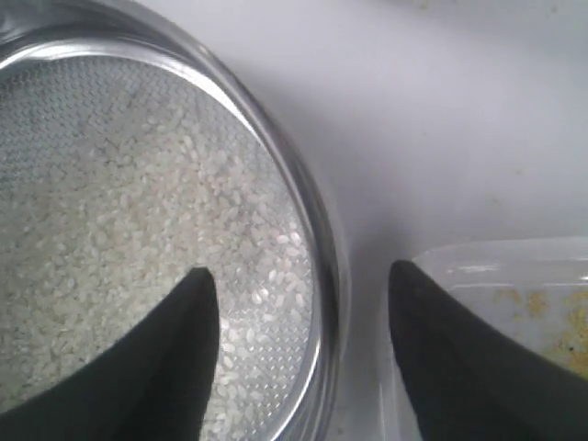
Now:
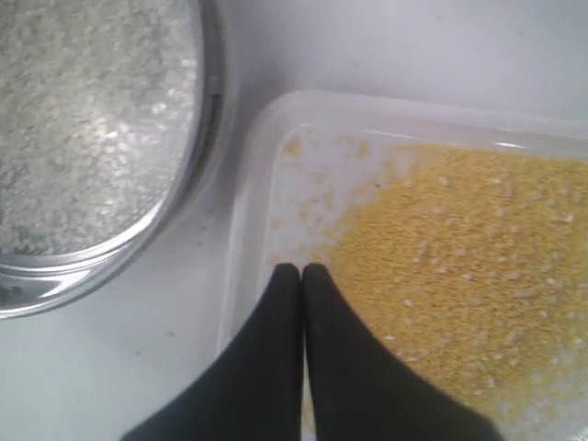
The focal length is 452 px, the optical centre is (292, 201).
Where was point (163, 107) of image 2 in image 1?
[266, 293]
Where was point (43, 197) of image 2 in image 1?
hidden
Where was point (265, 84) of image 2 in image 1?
[382, 239]
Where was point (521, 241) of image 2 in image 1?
out of view
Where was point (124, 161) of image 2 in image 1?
[230, 364]
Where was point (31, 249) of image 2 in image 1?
out of view
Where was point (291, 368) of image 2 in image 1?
on the gripper
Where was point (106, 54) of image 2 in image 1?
[191, 246]
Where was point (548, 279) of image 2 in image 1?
out of view
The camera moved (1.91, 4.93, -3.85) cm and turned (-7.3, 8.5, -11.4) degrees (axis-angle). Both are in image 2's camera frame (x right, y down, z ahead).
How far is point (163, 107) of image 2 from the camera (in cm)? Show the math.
Same point in image 1: (266, 293)
Lens distortion: small
Corrected for the turn = (266, 293) rotated by (7.3, -8.5, 11.4) degrees = (187, 222)
Parallax in y = 222 − 107 = 115 px
Pixels from centre = 222 − 201 = 21 px
Depth = (focal length × move down − pixels from centre × move ahead) / parallax = (452 × 4.93 − 21 × (-3.85)) / 115 = (2228.36 − (-80.85)) / 115 = 2309.21 / 115 = 20.1 cm
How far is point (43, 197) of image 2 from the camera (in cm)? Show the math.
Same point in image 1: hidden, so can't triangulate
Estimated depth ≈ 21.6 cm
